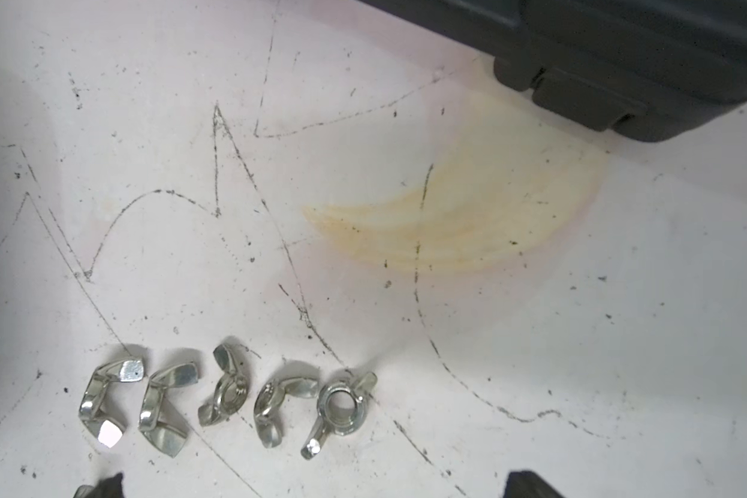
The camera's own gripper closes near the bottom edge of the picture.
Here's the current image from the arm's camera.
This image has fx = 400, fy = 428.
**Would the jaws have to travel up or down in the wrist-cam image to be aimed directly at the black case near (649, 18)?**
Up.

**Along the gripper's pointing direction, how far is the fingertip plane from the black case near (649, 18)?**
6.0 cm.

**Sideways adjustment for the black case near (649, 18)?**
Right by 8.7 cm.

